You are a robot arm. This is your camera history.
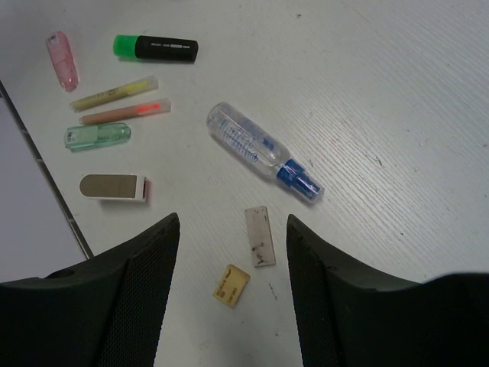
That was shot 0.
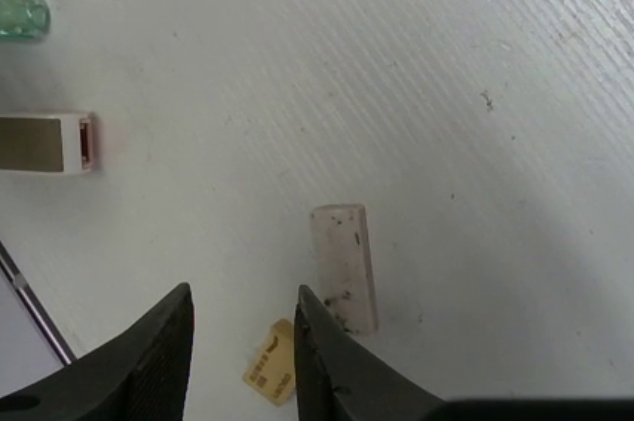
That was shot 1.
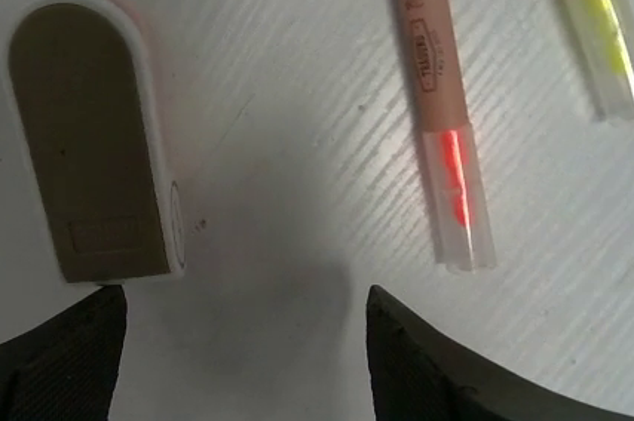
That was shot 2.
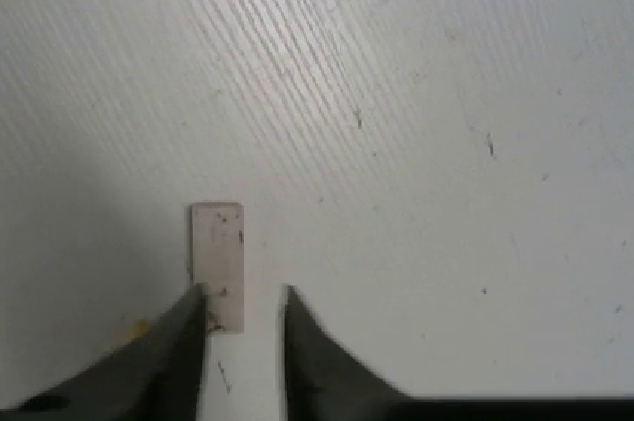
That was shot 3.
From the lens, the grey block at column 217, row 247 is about 23.3 centimeters away.
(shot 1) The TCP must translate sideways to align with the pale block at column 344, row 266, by 3.7 centimeters right.
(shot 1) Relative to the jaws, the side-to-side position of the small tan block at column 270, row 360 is 0.7 centimeters right.
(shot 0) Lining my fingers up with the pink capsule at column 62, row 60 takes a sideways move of 23.1 centimeters left.
